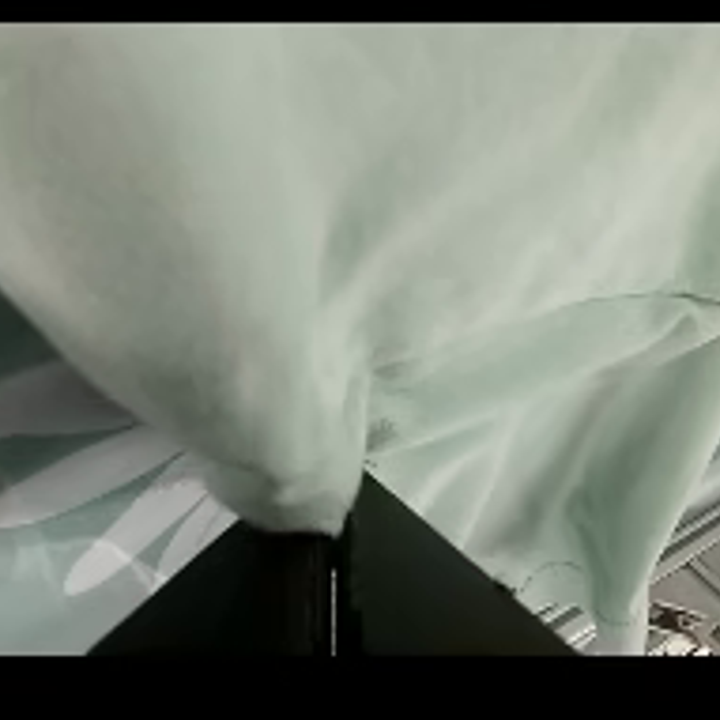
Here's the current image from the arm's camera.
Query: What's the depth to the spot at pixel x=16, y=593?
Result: 5.9 inches.
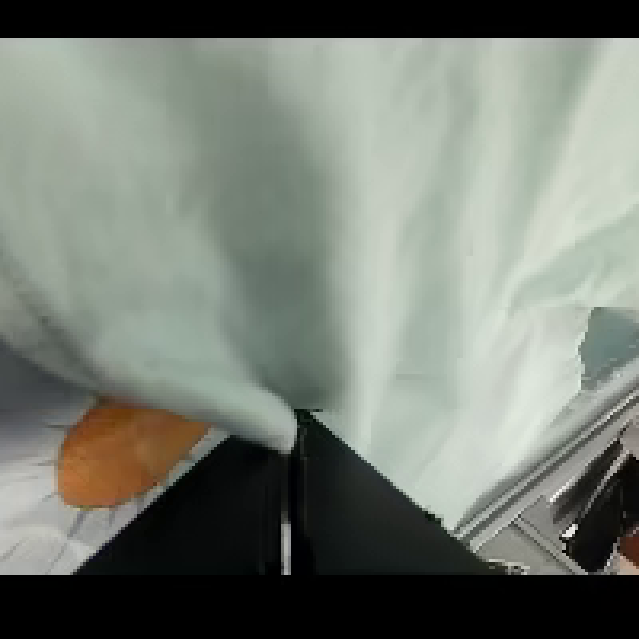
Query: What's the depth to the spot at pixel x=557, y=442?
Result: 18.7 inches.
